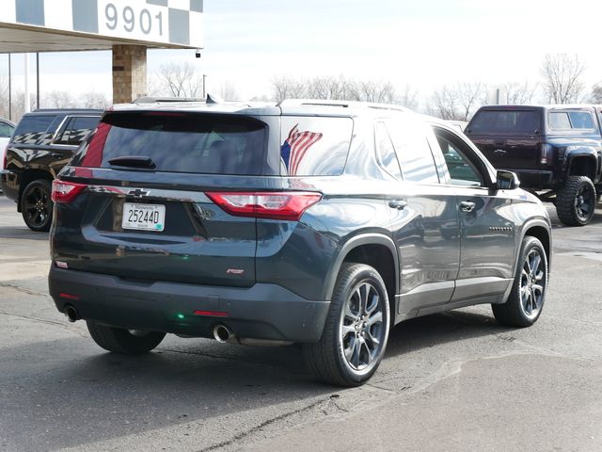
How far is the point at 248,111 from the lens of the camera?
5547 mm

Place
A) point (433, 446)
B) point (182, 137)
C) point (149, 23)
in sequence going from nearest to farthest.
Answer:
point (433, 446)
point (182, 137)
point (149, 23)

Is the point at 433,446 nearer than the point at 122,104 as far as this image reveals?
Yes

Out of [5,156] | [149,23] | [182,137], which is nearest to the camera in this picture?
[182,137]

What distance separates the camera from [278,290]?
5371mm

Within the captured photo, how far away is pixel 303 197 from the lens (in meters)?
5.45

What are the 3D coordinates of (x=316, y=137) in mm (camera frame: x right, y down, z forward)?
(88, -501, 5738)

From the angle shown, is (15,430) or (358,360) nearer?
(15,430)

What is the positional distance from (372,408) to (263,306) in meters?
0.82

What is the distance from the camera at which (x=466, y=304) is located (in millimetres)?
7152

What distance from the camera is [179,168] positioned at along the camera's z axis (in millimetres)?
5566

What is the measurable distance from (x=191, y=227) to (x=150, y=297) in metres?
0.44

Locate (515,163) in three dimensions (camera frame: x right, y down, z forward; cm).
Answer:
(363, -106, 1703)

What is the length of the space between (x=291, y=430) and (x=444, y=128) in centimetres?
285

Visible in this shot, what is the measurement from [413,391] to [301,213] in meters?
1.28

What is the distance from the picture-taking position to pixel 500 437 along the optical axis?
495 cm

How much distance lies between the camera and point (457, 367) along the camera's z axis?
6465 millimetres

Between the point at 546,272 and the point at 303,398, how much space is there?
10.6ft

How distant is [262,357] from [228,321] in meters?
1.38

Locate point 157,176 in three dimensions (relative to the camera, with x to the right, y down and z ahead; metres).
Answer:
(-0.79, -0.27, 5.57)

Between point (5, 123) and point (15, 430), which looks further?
point (5, 123)

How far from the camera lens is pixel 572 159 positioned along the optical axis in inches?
675

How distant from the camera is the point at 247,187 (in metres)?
5.37
